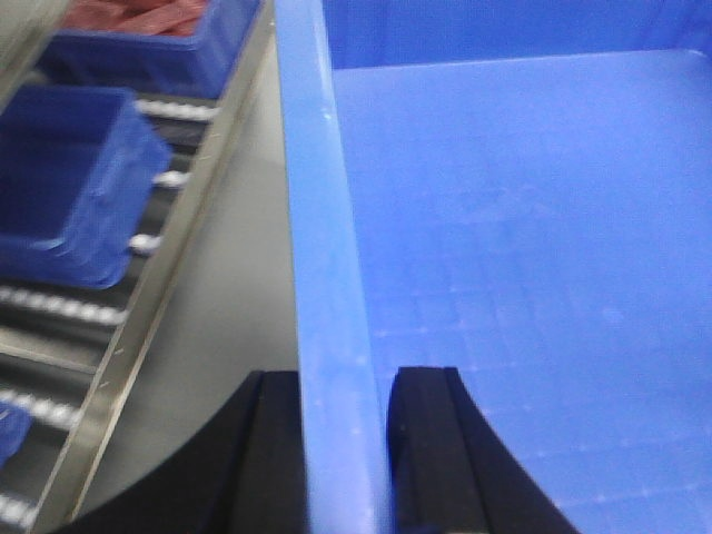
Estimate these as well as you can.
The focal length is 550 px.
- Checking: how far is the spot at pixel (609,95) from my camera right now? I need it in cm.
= 36.0
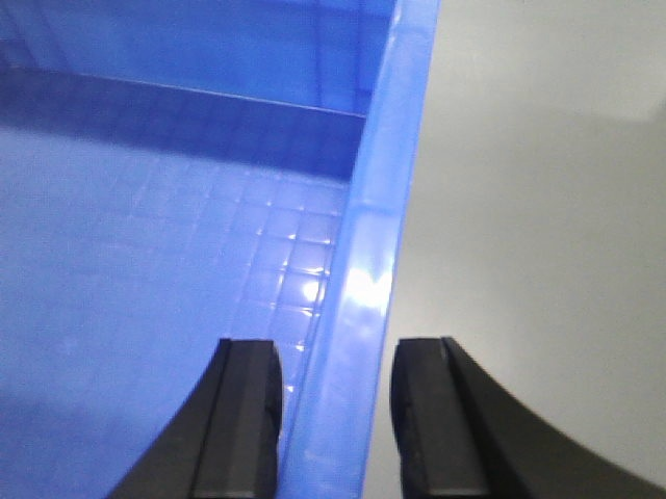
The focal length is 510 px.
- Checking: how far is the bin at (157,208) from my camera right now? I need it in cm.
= 31.8
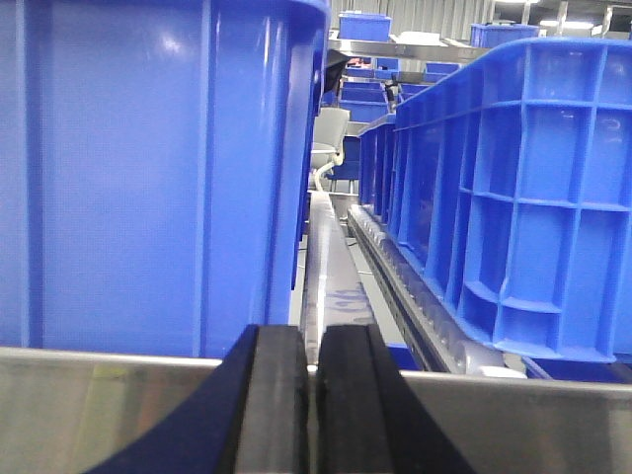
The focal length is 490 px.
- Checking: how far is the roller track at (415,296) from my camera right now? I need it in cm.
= 40.6
